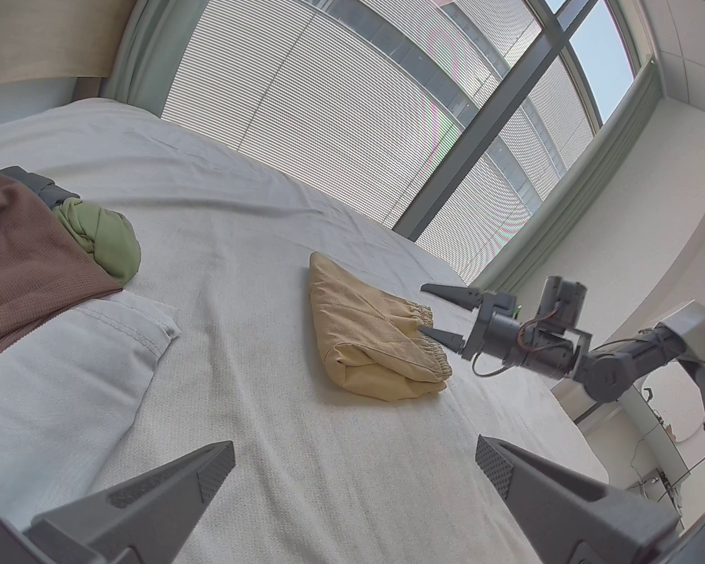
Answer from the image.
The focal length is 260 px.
Find which of pixel (370, 402) and pixel (329, 487) lies farther from the camera.
Pixel (370, 402).
Of pixel (359, 124) and pixel (221, 222), which lies nearer to the camera?
Pixel (221, 222).
How far is pixel (302, 427) to pixel (370, 402)?
Approximately 11 cm.
Compute the depth of pixel (302, 427) in camera coordinates.
Approximately 22 cm.
